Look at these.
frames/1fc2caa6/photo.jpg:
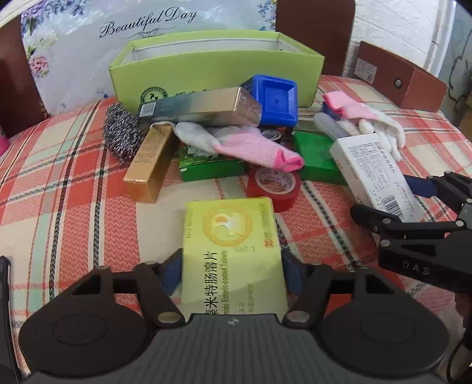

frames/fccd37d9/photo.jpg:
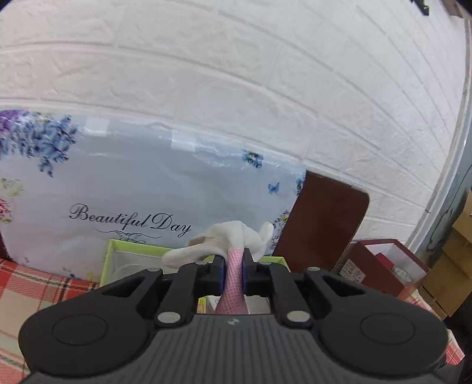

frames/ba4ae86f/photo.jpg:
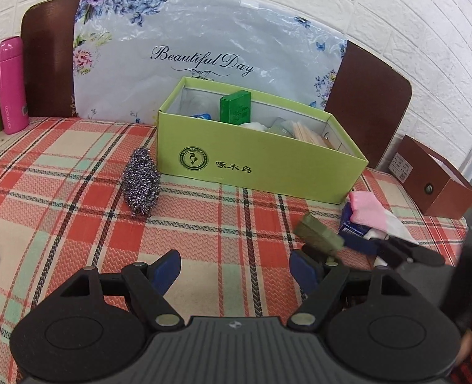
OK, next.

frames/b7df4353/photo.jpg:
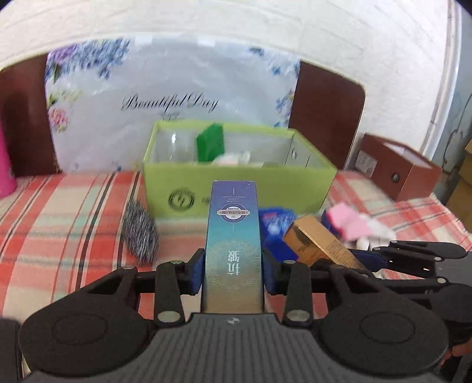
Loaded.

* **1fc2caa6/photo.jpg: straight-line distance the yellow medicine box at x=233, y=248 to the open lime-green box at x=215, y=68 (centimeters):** 21
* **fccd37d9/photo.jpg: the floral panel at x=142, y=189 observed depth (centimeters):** 25
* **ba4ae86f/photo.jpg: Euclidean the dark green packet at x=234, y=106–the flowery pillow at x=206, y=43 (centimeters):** 12
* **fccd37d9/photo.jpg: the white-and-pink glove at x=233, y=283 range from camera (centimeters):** 11
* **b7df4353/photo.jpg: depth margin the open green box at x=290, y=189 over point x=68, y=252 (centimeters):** 9
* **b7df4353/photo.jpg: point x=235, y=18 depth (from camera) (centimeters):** 30
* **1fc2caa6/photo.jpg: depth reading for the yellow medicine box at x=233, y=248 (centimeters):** 14
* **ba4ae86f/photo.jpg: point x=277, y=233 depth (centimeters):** 26
